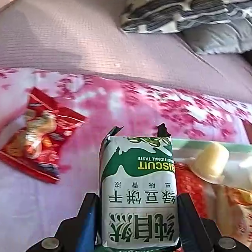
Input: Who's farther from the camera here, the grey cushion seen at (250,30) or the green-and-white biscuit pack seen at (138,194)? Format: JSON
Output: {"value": "grey cushion"}
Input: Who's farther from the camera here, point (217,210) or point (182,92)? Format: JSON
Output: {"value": "point (182,92)"}
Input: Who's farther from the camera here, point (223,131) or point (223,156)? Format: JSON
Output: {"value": "point (223,131)"}
